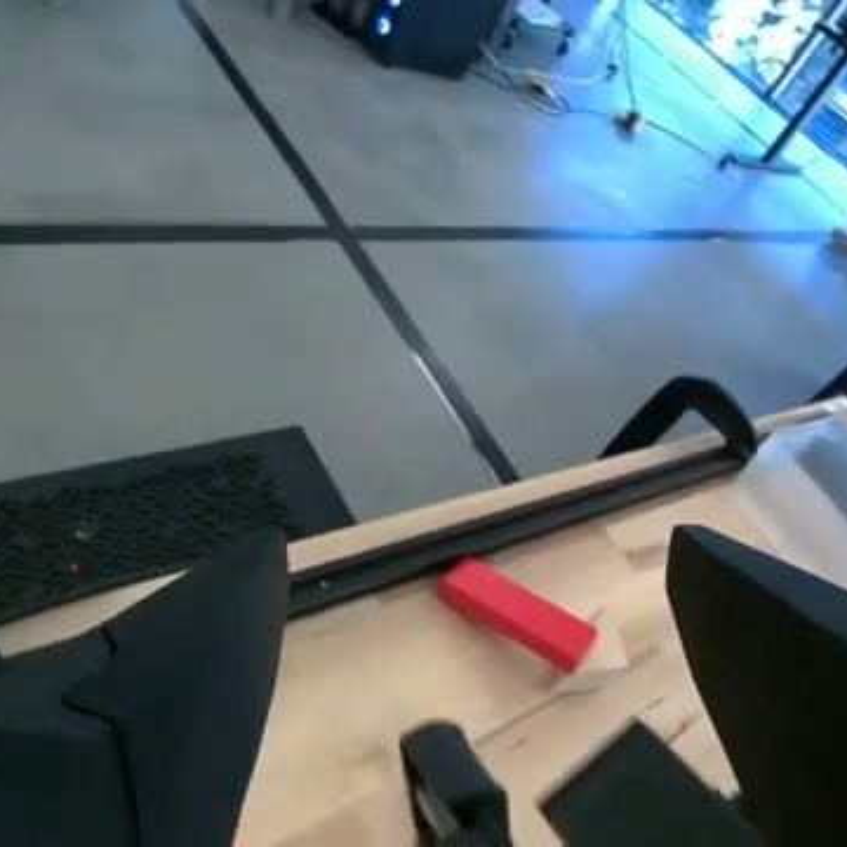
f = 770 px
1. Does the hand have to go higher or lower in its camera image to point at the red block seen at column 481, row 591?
Down
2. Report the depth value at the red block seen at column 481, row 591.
449 mm
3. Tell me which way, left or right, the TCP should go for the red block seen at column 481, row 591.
Right
